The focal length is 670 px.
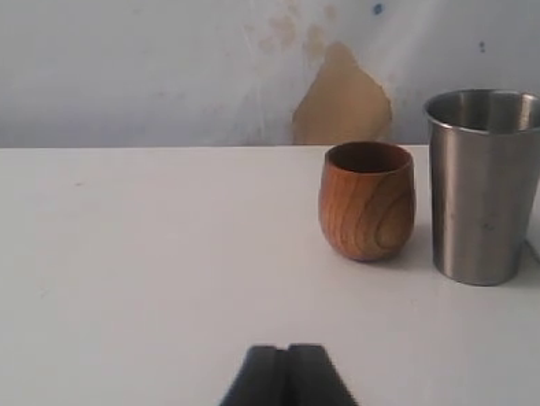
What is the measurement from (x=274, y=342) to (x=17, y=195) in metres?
0.332

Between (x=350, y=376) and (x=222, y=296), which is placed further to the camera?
(x=222, y=296)

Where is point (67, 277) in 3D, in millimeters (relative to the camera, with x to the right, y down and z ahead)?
(-150, 56, 504)

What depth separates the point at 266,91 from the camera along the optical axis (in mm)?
739

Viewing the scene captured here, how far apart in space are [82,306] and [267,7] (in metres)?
0.375

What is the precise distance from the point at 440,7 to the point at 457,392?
0.439m

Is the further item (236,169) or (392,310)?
(236,169)

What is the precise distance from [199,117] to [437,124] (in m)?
0.375

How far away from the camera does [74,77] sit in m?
0.738

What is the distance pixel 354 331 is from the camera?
434mm

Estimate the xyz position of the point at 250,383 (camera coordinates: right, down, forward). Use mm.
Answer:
(-3, 27, 99)

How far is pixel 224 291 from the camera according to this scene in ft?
1.577

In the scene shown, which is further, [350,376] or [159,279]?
[159,279]

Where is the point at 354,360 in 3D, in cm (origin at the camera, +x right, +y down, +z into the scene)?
(5.1, 9.5, 40.9)

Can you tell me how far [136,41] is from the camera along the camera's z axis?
2.347 feet

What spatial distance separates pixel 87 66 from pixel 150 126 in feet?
0.304

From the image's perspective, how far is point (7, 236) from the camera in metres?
0.563

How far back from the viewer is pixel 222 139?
769 millimetres

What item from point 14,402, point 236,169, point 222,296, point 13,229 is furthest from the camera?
point 236,169

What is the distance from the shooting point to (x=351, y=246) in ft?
1.625

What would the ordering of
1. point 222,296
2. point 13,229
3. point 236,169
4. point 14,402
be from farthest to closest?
point 236,169 → point 13,229 → point 222,296 → point 14,402

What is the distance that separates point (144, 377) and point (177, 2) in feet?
1.399

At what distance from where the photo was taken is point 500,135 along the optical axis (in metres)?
0.408
